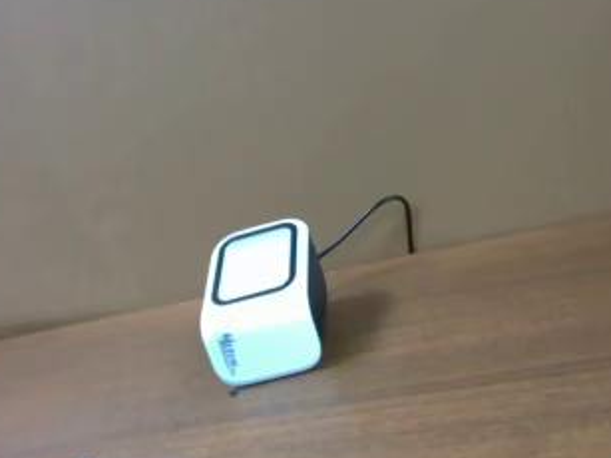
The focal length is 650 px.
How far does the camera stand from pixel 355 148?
0.62 metres

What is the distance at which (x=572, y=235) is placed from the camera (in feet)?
1.82

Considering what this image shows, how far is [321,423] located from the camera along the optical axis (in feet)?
1.44

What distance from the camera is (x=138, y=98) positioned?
65.4 cm

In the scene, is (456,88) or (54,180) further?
(54,180)

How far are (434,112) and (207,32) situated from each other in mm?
215

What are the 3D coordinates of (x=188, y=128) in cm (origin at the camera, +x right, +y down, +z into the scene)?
(-10.9, -9.6, 65.3)

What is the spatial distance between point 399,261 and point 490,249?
0.309 ft

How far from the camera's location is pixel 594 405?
1.163 ft

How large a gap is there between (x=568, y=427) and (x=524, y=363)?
73 millimetres

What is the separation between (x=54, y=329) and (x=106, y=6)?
38.4 centimetres

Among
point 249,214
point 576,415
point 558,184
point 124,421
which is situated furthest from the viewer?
point 249,214

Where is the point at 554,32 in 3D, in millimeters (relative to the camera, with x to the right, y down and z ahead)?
(210, -166, 526)

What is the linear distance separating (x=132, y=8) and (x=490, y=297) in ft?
1.33

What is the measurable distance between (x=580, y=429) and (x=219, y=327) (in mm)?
277

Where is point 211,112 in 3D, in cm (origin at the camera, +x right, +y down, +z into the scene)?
(-8.4, -10.9, 63.9)

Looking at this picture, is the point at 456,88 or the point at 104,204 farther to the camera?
the point at 104,204

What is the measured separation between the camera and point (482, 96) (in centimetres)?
56.4

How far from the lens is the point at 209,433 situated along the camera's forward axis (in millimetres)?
479

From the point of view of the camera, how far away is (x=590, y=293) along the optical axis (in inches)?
18.15

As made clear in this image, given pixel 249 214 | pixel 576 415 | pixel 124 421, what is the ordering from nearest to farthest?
pixel 576 415
pixel 124 421
pixel 249 214

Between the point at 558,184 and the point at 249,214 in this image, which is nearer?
the point at 558,184

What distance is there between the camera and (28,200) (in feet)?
2.42
